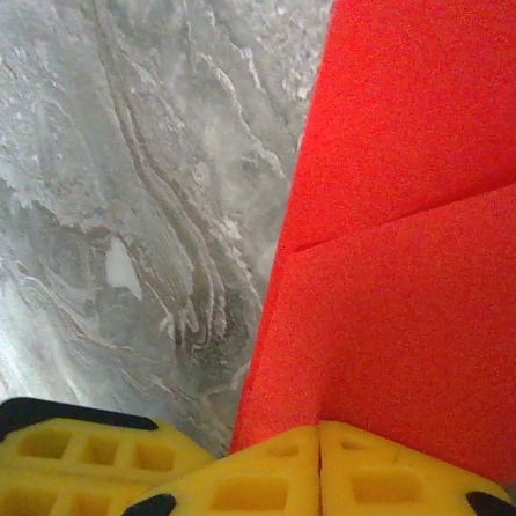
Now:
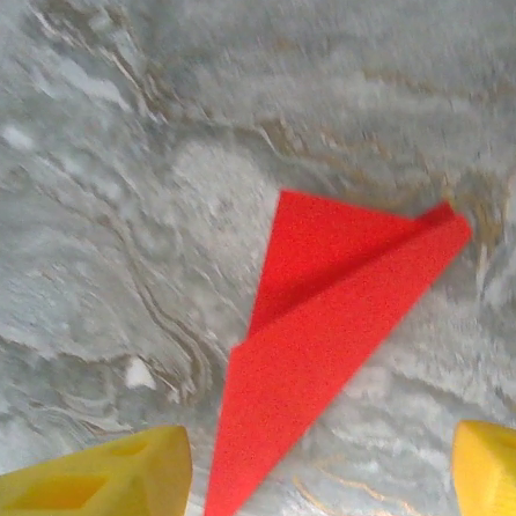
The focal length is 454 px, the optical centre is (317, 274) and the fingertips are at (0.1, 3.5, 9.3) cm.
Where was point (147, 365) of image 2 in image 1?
[130, 254]
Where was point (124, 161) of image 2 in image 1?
out of view
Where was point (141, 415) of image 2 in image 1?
[126, 336]
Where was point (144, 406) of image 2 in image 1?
[128, 322]
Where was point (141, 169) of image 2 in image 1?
out of view
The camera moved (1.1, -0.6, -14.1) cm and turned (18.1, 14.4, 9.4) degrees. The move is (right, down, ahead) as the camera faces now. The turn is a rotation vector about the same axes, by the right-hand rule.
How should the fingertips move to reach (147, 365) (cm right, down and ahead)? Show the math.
In image 1: (130, 254)
Lens distortion: small
Without the rotation = (130, 254) rotated by (-18.1, -14.4, -9.4) degrees = (-26, 459)
Parallax in x = -26 - 147 = -173 px
Pixels from centre = -26 - 317 = -343 px
Depth = (focal length · move right - pixels from centre · move ahead) / parallax = (454 · 1.1 - (-343) · (-14.1)) / (-173) = (499.4 - 4836.3) / (-173) = -4336.9 / (-173) = 25.1 cm
Right of the camera = (x - centre x) · depth / focal length = (147 - 317) · 25.1 / 454 = -9.4 cm
Down from the camera = (y - centre y) · depth / focal length = (365 - 274) · 25.1 / 454 = 5.0 cm
From the fingertips = (right, down, depth) - fingertips = (-9.4, 5.0, 25.1) - (0.1, 3.5, 9.3) = (-9.5, 1.5, 15.8) cm
Would closing now pinch that exact spot? no
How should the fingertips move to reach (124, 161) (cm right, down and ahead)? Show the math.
In image 1: out of view, so can't triangulate
Depth by eye ≈ 25.5 cm
Right of the camera = (x - centre x) · depth / focal length = (124 - 317) · 25.5 / 454 = -10.8 cm
Down from the camera = (y - centre y) · depth / focal length = (161 - 274) · 25.5 / 454 = -6.3 cm
From the fingertips = (right, down, depth) - fingertips = (-10.8, -6.3, 25.5) - (0.1, 3.5, 9.3) = (-10.9, -9.8, 16.2) cm
Would closing now pinch that exact spot? no
